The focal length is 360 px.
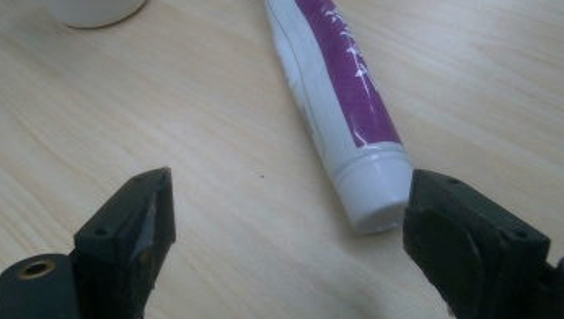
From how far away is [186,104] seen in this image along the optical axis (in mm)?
179

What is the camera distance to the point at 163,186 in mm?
86

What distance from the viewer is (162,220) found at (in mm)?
85

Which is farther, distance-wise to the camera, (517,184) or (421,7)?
(421,7)

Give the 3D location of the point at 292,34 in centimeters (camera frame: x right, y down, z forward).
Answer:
(0.5, -6.1, 17.4)

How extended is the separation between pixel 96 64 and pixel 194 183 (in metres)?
0.10

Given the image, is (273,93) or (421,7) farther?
(421,7)

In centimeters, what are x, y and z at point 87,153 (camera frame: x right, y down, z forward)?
(-9.3, -0.3, 16.3)

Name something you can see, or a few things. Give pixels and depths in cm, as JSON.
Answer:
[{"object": "toothpaste tube", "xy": [336, 85], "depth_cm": 14.2}]

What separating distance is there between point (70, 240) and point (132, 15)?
0.498 feet

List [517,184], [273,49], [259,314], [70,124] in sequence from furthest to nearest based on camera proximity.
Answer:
[273,49] > [70,124] > [517,184] > [259,314]

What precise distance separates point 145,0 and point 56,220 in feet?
0.52

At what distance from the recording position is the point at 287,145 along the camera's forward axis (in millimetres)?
163

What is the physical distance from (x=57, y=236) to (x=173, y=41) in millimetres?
126

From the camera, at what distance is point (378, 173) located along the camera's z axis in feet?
0.40

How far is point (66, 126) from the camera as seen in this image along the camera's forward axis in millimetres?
173

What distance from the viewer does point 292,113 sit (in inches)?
6.85

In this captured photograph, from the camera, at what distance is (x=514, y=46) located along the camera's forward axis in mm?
197
